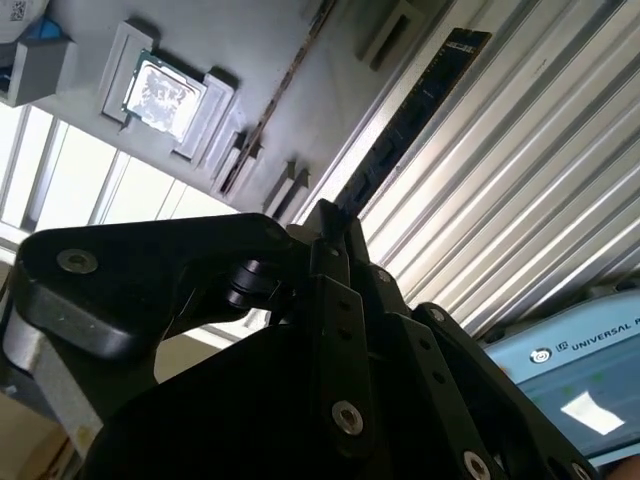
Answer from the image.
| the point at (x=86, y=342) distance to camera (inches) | 2.6 |
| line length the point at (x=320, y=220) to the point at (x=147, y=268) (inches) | 2.9 |
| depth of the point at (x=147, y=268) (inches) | 3.1 |
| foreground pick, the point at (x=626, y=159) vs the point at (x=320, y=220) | point at (x=320, y=220) |
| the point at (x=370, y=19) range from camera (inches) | 8.3 |
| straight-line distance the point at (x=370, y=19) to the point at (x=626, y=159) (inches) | 8.0 |
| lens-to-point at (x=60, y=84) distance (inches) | 8.6 |
